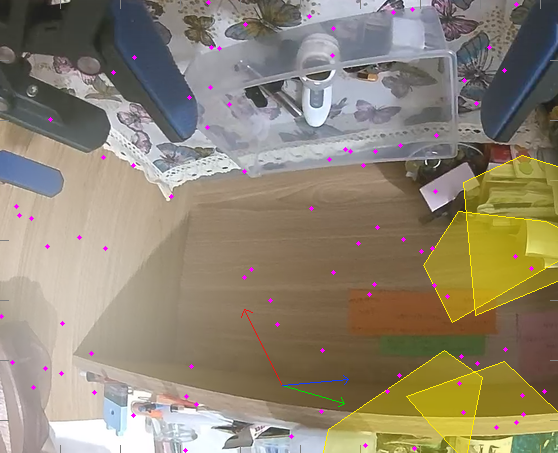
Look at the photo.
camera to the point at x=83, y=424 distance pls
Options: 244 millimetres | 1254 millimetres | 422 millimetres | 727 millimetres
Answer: 422 millimetres
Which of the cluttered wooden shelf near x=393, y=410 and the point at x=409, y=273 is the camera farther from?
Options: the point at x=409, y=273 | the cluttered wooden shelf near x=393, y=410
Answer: the point at x=409, y=273
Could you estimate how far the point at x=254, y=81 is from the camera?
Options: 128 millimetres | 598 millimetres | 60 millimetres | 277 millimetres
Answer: 277 millimetres
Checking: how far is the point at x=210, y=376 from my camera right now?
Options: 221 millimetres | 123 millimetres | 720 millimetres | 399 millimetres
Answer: 399 millimetres
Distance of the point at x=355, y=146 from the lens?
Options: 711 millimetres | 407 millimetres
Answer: 407 millimetres
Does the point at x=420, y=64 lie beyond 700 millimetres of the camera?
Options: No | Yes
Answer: No
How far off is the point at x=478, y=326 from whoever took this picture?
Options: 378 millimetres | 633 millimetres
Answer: 378 millimetres
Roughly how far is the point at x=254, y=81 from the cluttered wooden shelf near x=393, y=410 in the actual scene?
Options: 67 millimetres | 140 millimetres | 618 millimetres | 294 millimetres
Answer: 294 millimetres
